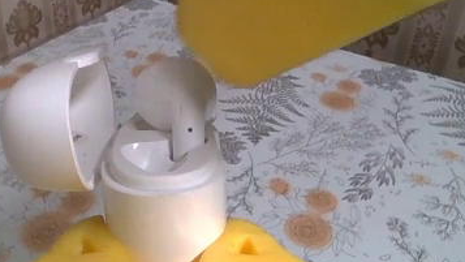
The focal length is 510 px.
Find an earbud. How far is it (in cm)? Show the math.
Location: (176, 87)
Edges: (152, 66), (205, 134)
Size in the image = sqrt((205 - 152)^2 + (134 - 66)^2) = 86 px
Actual size: about 1.6 cm
Distance = focal length * actual size / size in the image = 510 * 1.6 / 86 = 9.5 cm
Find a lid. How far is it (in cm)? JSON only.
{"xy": [57, 112], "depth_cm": 7.7}
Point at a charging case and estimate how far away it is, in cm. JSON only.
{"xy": [64, 145], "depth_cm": 7.6}
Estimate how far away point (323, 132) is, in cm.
54.9
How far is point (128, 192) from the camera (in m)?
0.076
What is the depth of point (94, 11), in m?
0.867
